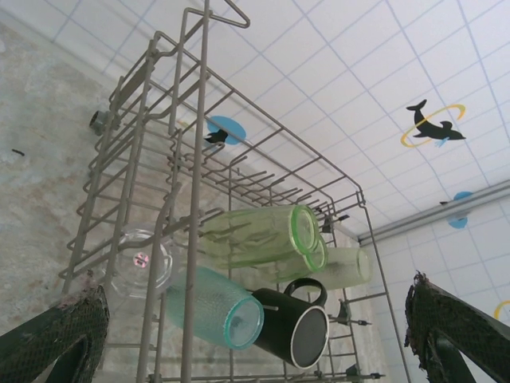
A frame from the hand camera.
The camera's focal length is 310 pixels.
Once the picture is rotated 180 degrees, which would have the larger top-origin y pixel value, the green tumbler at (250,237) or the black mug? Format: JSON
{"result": "the green tumbler"}
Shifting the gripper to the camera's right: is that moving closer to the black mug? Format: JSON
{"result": "yes"}
